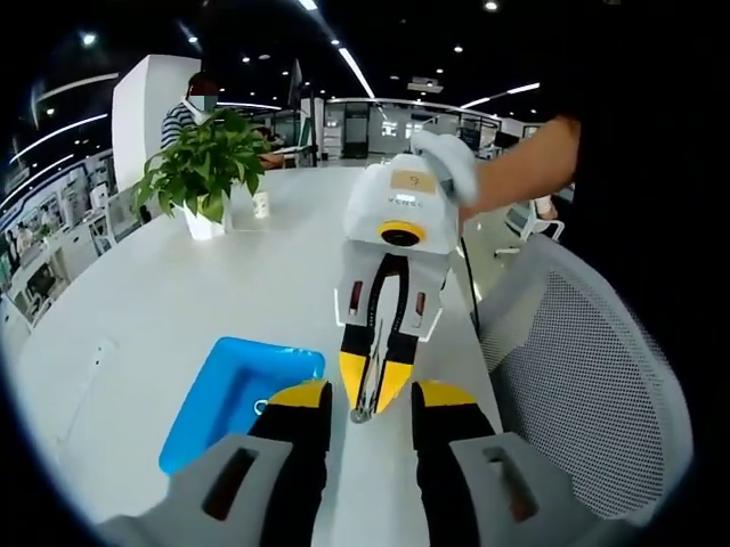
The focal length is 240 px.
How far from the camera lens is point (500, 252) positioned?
6.946ft

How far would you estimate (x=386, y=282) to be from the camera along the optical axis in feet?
1.345

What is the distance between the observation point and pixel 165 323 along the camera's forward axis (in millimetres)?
285

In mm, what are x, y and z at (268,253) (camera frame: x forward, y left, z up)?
(484, 214, 44)

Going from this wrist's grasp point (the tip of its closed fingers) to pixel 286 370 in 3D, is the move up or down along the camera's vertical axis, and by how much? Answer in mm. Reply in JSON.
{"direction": "down", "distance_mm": 43}

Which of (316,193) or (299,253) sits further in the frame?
(316,193)

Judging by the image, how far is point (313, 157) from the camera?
1.777 meters

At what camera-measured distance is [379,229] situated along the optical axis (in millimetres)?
137

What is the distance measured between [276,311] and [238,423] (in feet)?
0.593

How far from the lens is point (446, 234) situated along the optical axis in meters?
0.136

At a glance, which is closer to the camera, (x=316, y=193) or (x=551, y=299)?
(x=551, y=299)

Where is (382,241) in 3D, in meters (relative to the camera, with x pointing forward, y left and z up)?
(0.155, -0.009, 0.022)

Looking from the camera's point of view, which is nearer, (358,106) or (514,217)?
(514,217)

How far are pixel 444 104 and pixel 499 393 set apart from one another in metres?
6.561

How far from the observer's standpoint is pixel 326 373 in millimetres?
254

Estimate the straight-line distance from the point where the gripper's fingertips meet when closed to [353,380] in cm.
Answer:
5.7

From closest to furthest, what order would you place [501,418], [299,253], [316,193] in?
[501,418] < [299,253] < [316,193]

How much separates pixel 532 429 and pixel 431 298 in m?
0.202

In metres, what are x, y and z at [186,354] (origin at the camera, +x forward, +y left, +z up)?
(0.245, 0.249, -0.111)

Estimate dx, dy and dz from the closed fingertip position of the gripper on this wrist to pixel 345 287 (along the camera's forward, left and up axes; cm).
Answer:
(6.7, 2.1, 4.8)

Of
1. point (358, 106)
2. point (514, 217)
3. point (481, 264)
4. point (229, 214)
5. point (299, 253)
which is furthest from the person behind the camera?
point (358, 106)

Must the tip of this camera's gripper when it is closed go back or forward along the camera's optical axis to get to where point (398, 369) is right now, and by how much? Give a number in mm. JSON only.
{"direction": "forward", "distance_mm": 49}

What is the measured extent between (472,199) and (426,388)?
0.370 ft

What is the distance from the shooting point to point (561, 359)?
18.9cm

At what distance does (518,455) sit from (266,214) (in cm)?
77.0

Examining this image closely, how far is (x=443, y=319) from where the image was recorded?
333 millimetres

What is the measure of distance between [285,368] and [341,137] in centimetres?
620.9
